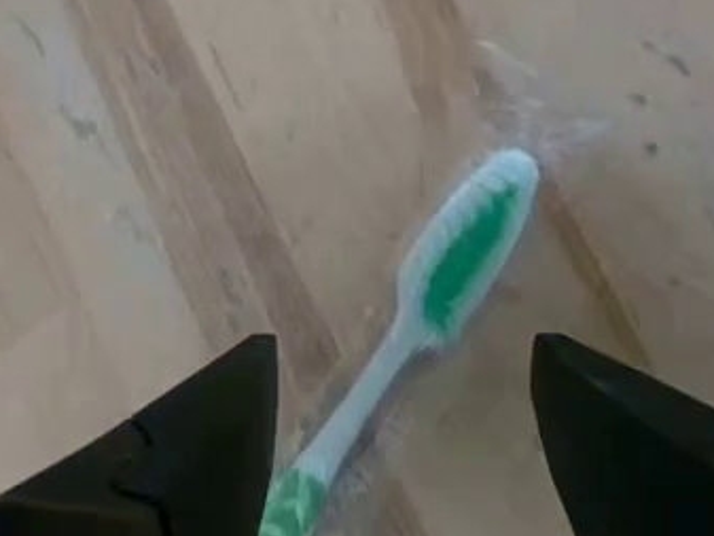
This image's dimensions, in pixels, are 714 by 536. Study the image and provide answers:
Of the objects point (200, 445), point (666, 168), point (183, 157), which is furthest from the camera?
point (183, 157)

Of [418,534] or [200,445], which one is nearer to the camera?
[200,445]

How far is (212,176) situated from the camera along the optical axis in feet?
0.43

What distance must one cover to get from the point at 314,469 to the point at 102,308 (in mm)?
55

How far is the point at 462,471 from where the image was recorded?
0.394 feet

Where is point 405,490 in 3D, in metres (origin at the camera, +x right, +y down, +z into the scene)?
(0.009, 0.040, 0.124)

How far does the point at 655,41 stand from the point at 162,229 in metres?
0.10

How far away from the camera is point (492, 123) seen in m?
0.12

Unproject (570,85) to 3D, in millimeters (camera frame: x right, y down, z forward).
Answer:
(35, -30, 112)

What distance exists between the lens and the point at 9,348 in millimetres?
149

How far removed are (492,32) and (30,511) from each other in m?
0.10

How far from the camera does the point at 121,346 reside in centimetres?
14.0

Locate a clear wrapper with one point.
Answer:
(458,265)

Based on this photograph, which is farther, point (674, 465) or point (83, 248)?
point (83, 248)

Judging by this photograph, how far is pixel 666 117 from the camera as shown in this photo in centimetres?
10.8

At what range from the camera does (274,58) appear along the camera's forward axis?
127 millimetres

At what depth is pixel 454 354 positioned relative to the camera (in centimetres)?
12.0

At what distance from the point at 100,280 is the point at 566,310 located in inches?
3.63
